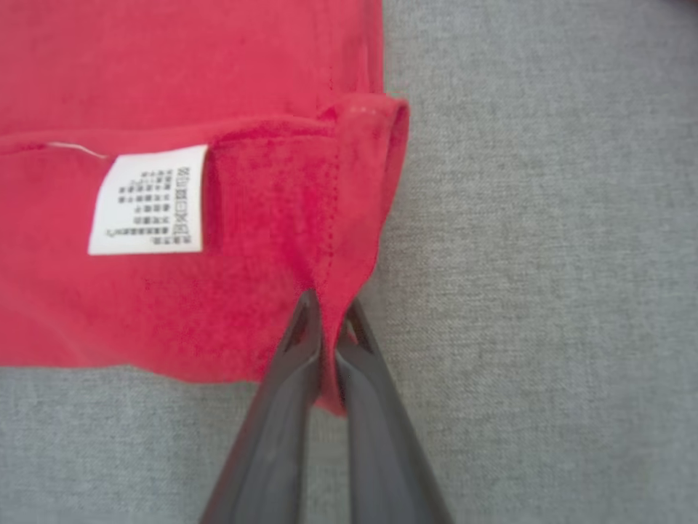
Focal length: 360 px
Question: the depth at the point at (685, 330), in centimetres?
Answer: approximately 10.5 centimetres

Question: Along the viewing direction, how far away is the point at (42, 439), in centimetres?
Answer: approximately 10.3 centimetres

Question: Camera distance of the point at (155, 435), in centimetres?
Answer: approximately 10.3 centimetres

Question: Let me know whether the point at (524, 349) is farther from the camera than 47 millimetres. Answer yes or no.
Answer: yes

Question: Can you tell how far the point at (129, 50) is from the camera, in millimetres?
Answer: approximately 124 millimetres

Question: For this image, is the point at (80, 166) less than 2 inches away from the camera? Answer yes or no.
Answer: no

